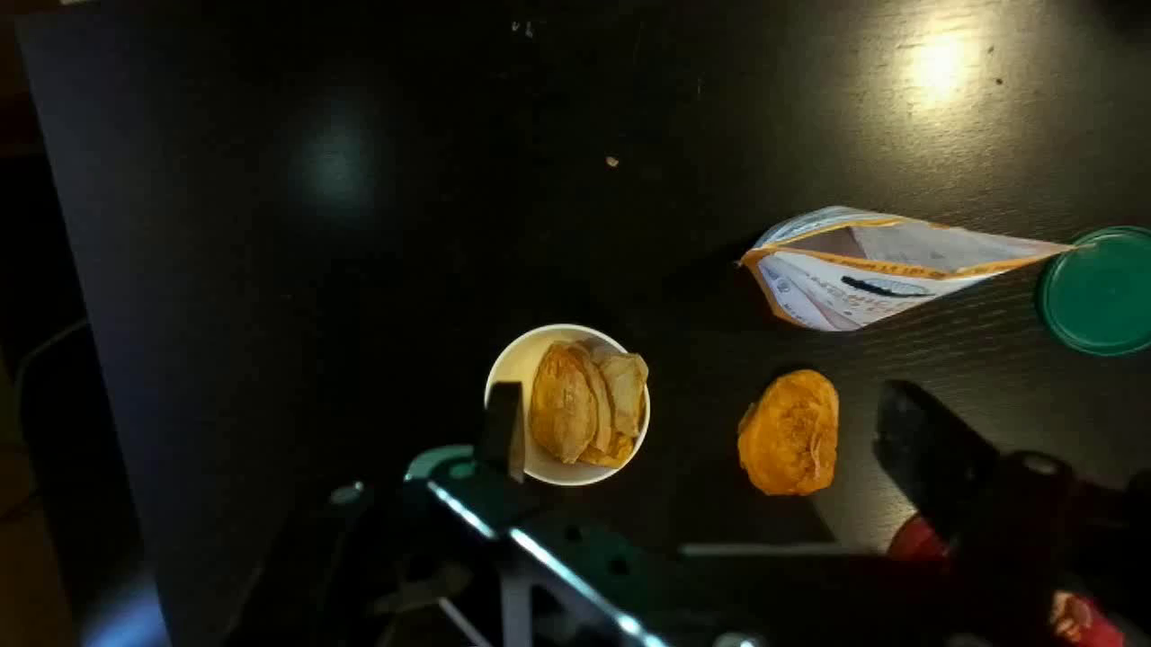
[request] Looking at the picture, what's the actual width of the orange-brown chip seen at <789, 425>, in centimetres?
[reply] approx. 7.1 cm
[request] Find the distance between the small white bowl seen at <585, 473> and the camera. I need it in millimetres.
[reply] approx. 467 mm
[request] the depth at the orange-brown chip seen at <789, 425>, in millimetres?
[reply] approx. 492 mm
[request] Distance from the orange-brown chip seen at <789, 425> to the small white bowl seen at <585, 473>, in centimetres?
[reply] approx. 15.6 cm
